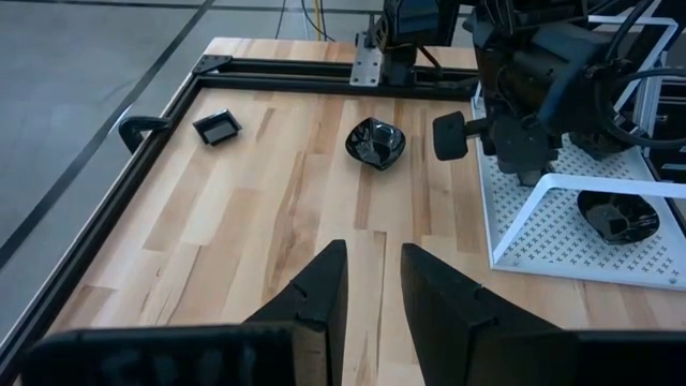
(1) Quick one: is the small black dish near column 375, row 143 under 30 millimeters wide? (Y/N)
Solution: N
